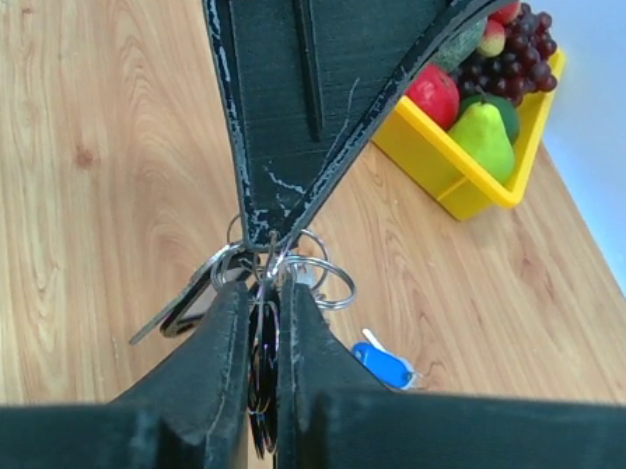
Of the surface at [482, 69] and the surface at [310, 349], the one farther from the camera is the surface at [482, 69].
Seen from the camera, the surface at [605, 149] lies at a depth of 75.1cm.
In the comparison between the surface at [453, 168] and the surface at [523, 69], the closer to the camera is the surface at [453, 168].
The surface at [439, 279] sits 52.9cm from the camera.
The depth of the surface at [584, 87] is 77.3cm.
